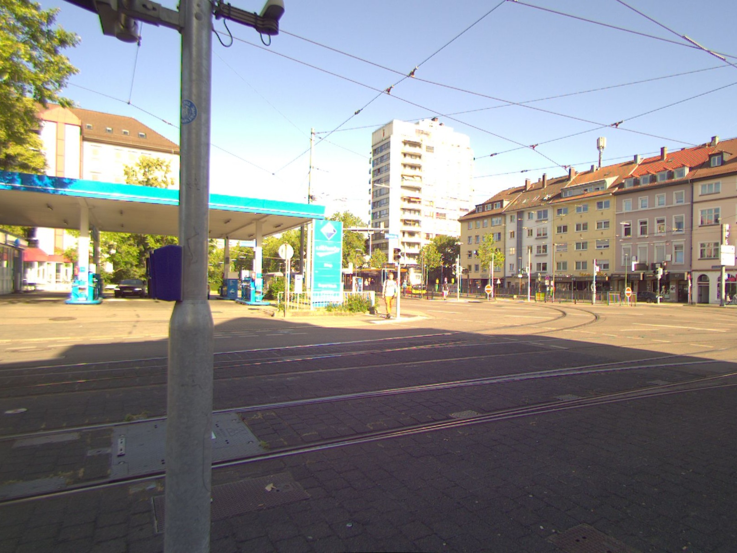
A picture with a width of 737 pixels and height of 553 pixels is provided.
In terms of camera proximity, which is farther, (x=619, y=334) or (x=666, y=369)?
(x=619, y=334)

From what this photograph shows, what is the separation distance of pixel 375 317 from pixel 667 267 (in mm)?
52022

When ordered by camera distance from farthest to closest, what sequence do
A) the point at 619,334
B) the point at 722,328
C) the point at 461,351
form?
the point at 722,328
the point at 619,334
the point at 461,351

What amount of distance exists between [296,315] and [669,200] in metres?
56.5

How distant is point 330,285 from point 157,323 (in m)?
7.55

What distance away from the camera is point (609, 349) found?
9.26 metres

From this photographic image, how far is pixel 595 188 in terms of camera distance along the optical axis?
6446cm

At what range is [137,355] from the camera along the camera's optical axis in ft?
26.7

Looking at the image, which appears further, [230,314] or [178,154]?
[230,314]

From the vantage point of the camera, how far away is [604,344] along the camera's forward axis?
9.85m

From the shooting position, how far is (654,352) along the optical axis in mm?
8972

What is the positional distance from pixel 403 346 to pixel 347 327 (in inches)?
183

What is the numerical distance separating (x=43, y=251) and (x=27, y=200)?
29510 millimetres

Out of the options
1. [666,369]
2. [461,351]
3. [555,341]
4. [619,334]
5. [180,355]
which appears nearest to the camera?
[666,369]

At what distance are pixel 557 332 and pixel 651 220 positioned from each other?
55.7 meters

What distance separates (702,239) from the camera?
5206 cm

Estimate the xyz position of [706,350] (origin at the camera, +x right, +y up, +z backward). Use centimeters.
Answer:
(716, -149, -926)

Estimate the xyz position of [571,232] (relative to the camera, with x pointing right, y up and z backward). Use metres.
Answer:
(30.97, 6.45, -67.96)

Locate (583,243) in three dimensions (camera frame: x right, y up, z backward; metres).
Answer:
(32.06, 4.73, -66.14)

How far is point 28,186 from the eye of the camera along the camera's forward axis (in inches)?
732

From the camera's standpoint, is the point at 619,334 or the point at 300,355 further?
the point at 619,334

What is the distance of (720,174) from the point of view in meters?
50.3

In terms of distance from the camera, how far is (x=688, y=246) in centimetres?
5318
